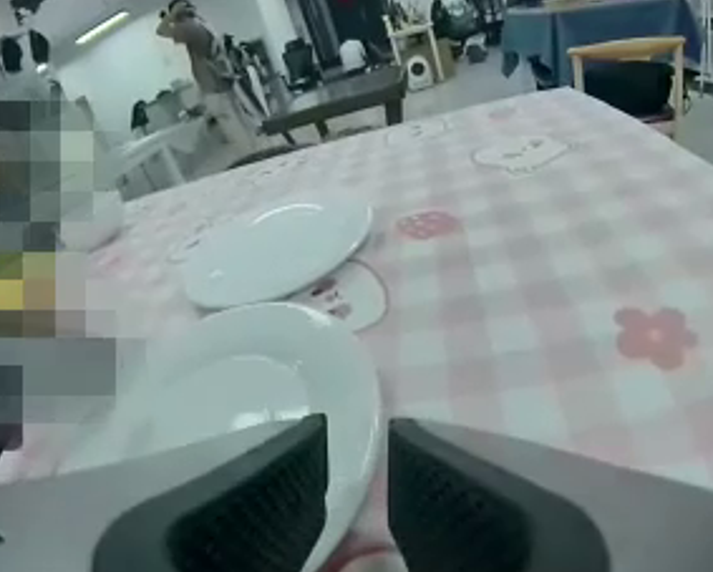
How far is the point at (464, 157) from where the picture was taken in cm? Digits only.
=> 32.6
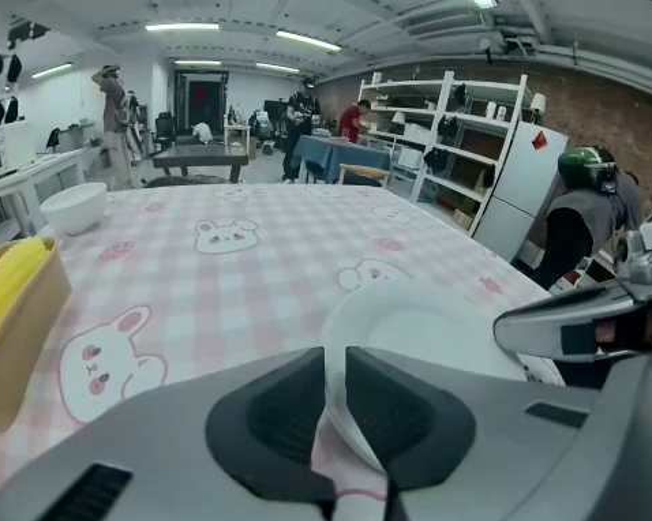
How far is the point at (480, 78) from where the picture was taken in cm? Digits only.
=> 186.0
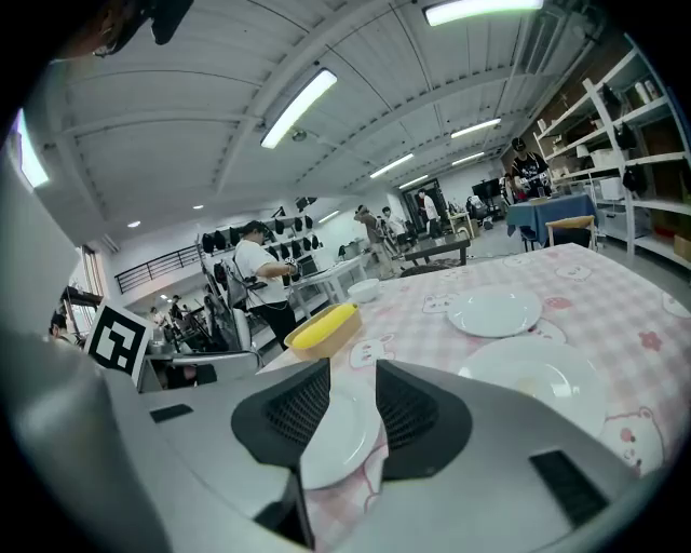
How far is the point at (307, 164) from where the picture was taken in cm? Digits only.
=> 295.2
